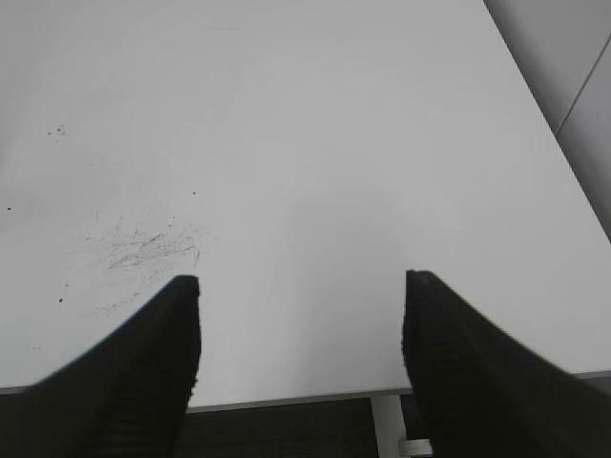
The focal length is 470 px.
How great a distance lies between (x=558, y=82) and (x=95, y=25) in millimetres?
523

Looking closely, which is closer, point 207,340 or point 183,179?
point 207,340

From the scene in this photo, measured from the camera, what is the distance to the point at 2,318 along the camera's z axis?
0.355 m

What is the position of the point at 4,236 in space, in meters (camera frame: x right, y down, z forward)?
(-0.256, 0.021, 0.398)

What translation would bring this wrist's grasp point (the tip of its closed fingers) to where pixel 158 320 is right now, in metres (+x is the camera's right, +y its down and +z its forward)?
(-0.028, -0.004, -0.029)

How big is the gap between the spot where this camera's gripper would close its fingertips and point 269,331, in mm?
233

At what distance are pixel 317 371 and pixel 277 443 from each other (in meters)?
0.838

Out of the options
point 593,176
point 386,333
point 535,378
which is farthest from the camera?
point 593,176

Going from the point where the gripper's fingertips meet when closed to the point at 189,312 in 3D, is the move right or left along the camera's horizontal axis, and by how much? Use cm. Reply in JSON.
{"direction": "left", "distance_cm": 2.6}

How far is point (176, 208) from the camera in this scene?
0.410 metres

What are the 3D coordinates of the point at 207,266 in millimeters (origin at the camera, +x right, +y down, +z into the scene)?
(-80, 44, 376)

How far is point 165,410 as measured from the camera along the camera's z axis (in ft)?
0.310

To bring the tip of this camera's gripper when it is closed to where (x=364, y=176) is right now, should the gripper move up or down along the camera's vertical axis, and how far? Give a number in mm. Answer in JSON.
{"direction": "up", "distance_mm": 58}

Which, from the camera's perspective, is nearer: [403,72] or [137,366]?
[137,366]

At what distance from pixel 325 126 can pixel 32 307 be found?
0.294m

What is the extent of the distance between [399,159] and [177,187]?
20.5 cm

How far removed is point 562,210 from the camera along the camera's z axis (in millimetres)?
397

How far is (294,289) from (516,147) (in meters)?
0.249

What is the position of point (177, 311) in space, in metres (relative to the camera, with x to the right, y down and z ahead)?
(-0.028, 0.021, 0.099)

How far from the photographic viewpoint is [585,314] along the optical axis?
344 millimetres

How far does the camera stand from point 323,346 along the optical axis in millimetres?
336

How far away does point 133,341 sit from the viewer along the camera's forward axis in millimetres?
86

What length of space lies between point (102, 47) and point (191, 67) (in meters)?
0.114

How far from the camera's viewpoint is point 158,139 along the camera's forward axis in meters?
0.458

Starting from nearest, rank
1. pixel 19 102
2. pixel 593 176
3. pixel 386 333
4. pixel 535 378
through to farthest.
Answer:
pixel 535 378 < pixel 386 333 < pixel 593 176 < pixel 19 102

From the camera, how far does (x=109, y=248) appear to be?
0.388m

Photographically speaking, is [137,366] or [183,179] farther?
[183,179]
